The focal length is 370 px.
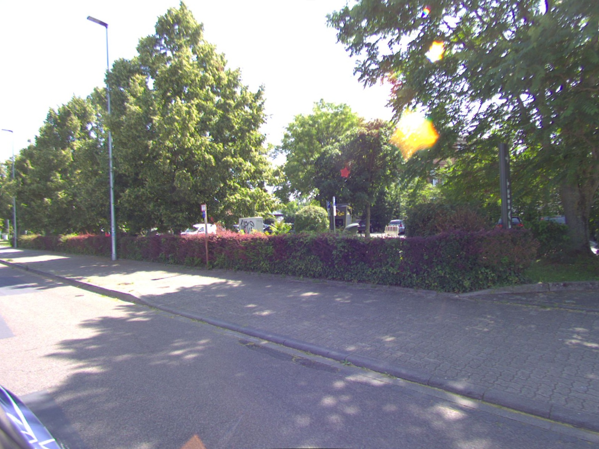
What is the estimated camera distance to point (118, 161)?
648 inches

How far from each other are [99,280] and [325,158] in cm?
1625

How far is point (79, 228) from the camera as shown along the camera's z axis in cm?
2880

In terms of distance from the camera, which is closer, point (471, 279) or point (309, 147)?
point (471, 279)

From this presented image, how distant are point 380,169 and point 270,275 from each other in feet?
53.8

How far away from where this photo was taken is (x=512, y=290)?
262 inches

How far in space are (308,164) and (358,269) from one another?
2281cm

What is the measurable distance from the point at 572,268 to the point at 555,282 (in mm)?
2500

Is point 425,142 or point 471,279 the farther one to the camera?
point 425,142

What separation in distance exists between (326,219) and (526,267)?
11402 millimetres

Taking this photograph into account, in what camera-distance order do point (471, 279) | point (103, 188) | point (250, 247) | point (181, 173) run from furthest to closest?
point (103, 188)
point (181, 173)
point (250, 247)
point (471, 279)

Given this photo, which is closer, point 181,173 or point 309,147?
point 181,173

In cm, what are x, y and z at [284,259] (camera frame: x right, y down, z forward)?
(-39, 89, 966)

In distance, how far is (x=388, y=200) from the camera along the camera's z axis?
43.8 m

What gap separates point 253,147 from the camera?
16829 mm

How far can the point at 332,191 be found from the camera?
2357 centimetres

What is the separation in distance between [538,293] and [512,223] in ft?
5.48

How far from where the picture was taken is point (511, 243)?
6660 mm

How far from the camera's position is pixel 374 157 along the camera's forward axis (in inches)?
983

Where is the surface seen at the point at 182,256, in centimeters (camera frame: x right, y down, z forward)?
(-404, 106, 1306)

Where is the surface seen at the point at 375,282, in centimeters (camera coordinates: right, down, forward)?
(162, 121, 790)

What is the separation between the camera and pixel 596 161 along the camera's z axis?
24.1 ft

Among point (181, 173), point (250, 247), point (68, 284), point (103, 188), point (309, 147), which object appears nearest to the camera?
point (250, 247)
